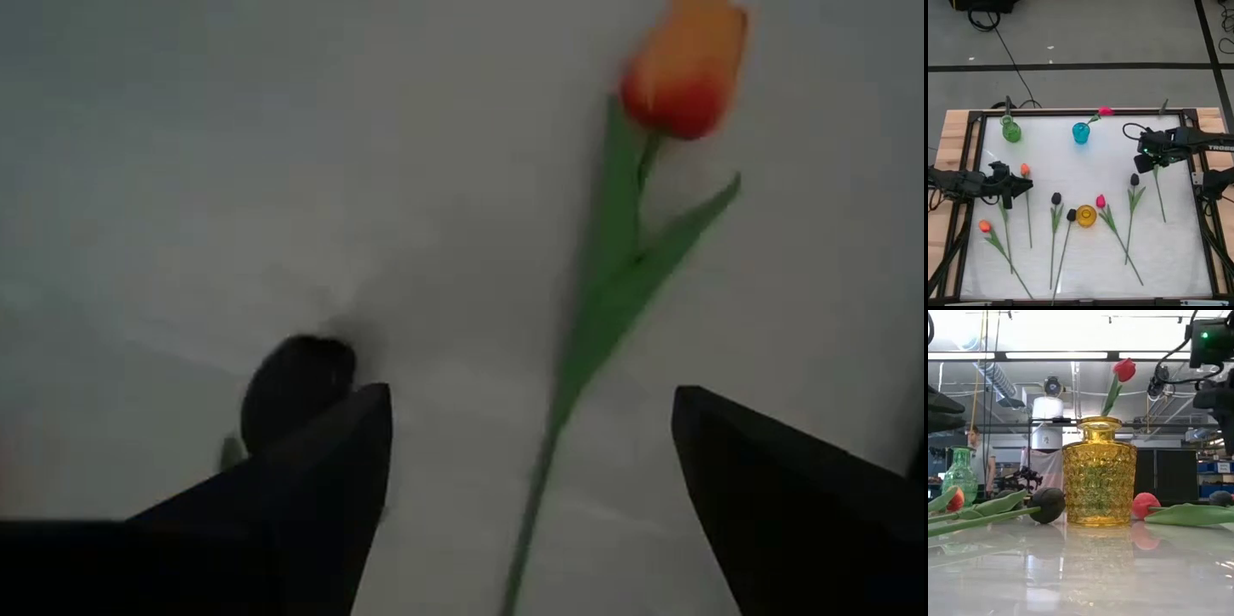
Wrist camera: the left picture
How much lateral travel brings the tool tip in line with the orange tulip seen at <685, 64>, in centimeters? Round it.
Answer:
Around 5 centimeters to the right.
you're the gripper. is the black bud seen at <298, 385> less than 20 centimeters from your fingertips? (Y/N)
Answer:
Y.
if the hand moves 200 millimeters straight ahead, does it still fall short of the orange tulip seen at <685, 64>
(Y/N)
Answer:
N.
